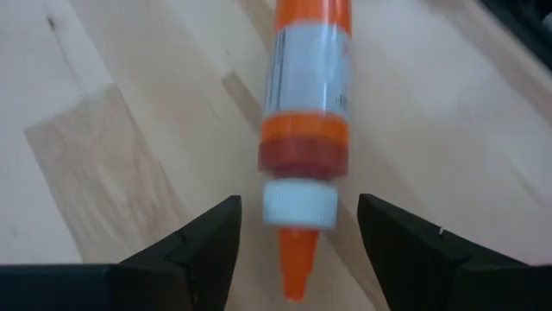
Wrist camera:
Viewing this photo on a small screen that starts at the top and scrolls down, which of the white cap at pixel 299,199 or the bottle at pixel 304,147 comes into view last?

the white cap

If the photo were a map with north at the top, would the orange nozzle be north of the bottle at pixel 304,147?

no

